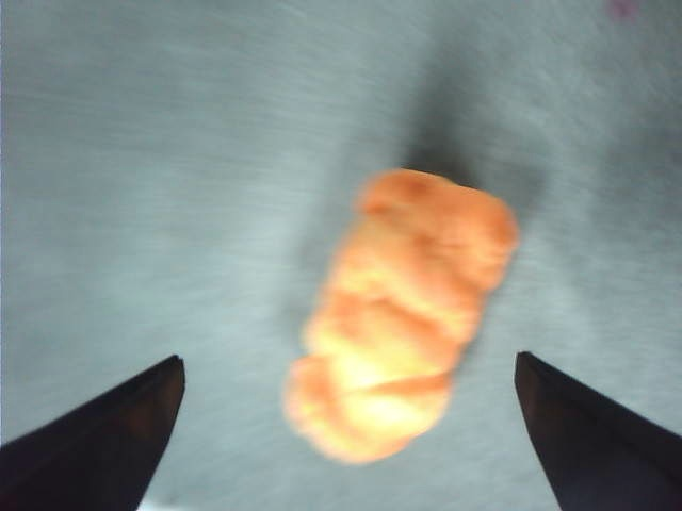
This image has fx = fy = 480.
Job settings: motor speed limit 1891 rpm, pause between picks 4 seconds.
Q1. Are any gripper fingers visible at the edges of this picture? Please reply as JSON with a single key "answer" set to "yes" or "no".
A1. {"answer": "yes"}

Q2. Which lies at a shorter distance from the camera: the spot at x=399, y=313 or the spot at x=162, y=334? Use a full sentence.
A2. In the comparison between the spot at x=399, y=313 and the spot at x=162, y=334, the closer to the camera is the spot at x=399, y=313.

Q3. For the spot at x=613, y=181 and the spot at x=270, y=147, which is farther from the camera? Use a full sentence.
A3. Of the spot at x=613, y=181 and the spot at x=270, y=147, the more remote from the camera is the spot at x=270, y=147.

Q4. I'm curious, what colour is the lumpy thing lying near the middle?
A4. The lumpy thing is bright orange.

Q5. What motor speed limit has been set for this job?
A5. 1891 rpm

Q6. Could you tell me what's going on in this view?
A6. A lumpy, puffy-looking orange object lies on a mottled grey surface, and the picture is rather blurry. Two dark gripper fingers reach in from the lower left and lower right corners. There is also a small pinkish spot near the top right.

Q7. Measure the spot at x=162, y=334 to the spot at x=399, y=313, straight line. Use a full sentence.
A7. A straight line from the spot at x=162, y=334 to the spot at x=399, y=313 would be 5.3 inches long.

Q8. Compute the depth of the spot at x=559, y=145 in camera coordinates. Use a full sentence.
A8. The spot at x=559, y=145 lies at roughly 7.1 inches from the camera.

